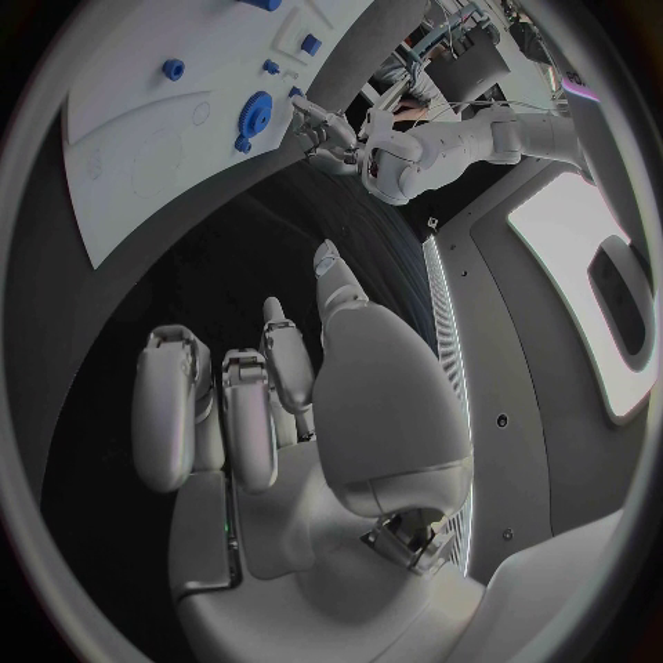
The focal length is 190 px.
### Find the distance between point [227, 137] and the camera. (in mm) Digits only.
179

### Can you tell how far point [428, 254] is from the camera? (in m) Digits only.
2.549

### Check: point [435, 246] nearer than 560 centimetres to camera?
Yes

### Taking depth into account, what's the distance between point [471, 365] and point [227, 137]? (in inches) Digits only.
72.0

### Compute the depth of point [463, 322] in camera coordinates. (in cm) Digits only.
155.1

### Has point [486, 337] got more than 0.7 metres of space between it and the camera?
Yes

